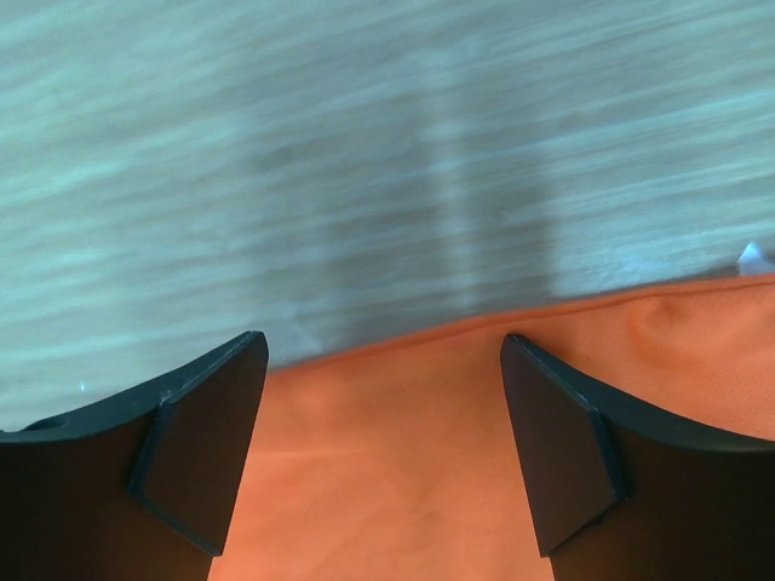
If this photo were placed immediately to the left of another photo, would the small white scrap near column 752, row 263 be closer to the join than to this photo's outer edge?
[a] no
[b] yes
[b]
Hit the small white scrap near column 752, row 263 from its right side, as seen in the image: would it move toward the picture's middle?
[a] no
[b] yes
[b]
